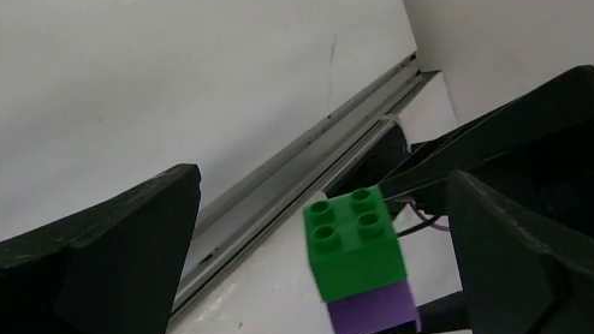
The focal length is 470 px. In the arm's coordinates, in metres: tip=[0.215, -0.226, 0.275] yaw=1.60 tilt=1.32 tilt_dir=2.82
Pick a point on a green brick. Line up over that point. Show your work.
Green brick: at (354, 246)
Spot straight below the gripper: (9, 211)
Error right in the image: about 0.019 m
Error up in the image: about -0.022 m
Image right, in the arm's axes = (cos(yaw), sin(yaw)) = (cos(1.60), sin(1.60)) = (-0.029, 1.000)
Image up, in the arm's axes = (-sin(yaw), cos(yaw)) = (-1.000, -0.029)
Move = error right * image right + error up * image up = 0.019 * (-0.029, 1.000) + (-0.022) * (-1.000, -0.029) = (0.021, 0.020) m
Target = tip + move = (0.215, -0.226) + (0.021, 0.020) = (0.236, -0.206) m
Length of the move = sqrt(0.021^2 + 0.020^2) = 0.029 m
Lined up before the move (within 0.02 m)? 0.029 >= 0.02, so no
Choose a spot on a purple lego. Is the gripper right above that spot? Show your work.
Purple lego: at (380, 309)
Spot straight below the gripper: (9, 211)
Error right in the image: about 0.041 m
Error up in the image: about -0.043 m
Image right, in the arm's axes = (cos(yaw), sin(yaw)) = (cos(1.60), sin(1.60)) = (-0.029, 1.000)
Image up, in the arm's axes = (-sin(yaw), cos(yaw)) = (-1.000, -0.029)
Move = error right * image right + error up * image up = 0.041 * (-0.029, 1.000) + (-0.043) * (-1.000, -0.029) = (0.042, 0.042) m
Target = tip + move = (0.215, -0.226) + (0.042, 0.042) = (0.257, -0.184) m
Length of the move = sqrt(0.042^2 + 0.042^2) = 0.059 m
Lined up (within 0.02 m)? 0.059 >= 0.02, so no
